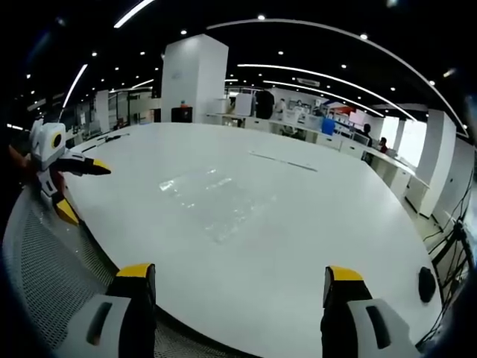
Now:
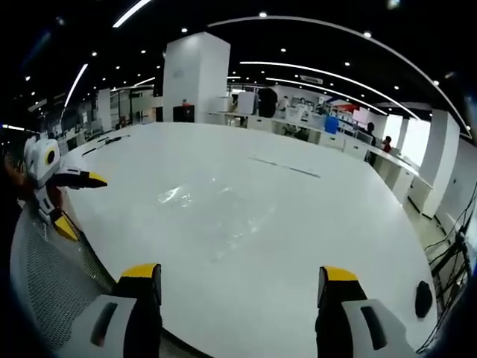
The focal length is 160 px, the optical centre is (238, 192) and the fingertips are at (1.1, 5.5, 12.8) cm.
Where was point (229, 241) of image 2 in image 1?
[230, 227]
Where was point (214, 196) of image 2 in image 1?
[213, 186]
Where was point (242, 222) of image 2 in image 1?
[242, 210]
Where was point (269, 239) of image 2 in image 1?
[269, 225]
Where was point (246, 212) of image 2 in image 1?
[245, 201]
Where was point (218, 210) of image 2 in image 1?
[217, 199]
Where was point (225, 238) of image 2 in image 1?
[225, 224]
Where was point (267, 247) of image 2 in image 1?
[268, 233]
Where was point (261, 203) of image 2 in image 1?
[261, 194]
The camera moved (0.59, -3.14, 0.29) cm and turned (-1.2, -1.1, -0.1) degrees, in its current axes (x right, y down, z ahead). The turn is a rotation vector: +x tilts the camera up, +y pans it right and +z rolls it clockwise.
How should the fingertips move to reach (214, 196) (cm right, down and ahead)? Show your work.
In image 1: (213, 186)
Lens distortion: small
Corrected for the turn = (213, 186) rotated by (1.2, 1.1, 0.1) degrees = (216, 183)
Parallax in y = 183 − 196 = -13 px
Pixels from centre = 183 − 192 = -9 px
Depth = (focal length × move down − pixels from centre × move ahead) ÷ parallax = (160 × (-3.14) − (-9) × 0.29) ÷ (-13) = (-502.4 − (-2.61)) ÷ (-13) = -499.79 ÷ (-13) = 38.4 cm
Right of the camera = (x − centre x) × depth ÷ focal length = (214 − 238) × 38.4 ÷ 160 = -5.8 cm
Down from the camera = (y − centre y) × depth ÷ focal length = (196 − 192) × 38.4 ÷ 160 = 1.0 cm
Offset = (right, down, depth) − fingertips = (-5.8, 1.0, 38.4) − (1.1, 5.5, 12.8) = (-6.9, -4.5, 25.6) cm
Between the fingers? no
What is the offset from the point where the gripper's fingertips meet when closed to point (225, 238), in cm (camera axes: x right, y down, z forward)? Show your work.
In image 1: (225, 224)
Lens distortion: small
Corrected for the turn = (225, 224) rotated by (1.2, 1.1, 0.1) degrees = (228, 220)
Parallax in y = 220 − 238 = -18 px
Pixels from centre = 220 − 192 = 28 px
Depth = (focal length × move down − pixels from centre × move ahead) ÷ parallax = (160 × (-3.14) − 28 × 0.29) ÷ (-18) = (-502.4 − 8.12) ÷ (-18) = -510.52 ÷ (-18) = 28.4 cm
Right of the camera ≈ -2.4 cm
Down from the camera ≈ 8.4 cm
Offset = (right, down, depth) − fingertips = (-2.4, 8.4, 28.4) − (1.1, 5.5, 12.8) = (-3.5, 2.9, 15.6) cm
Between the fingers? no
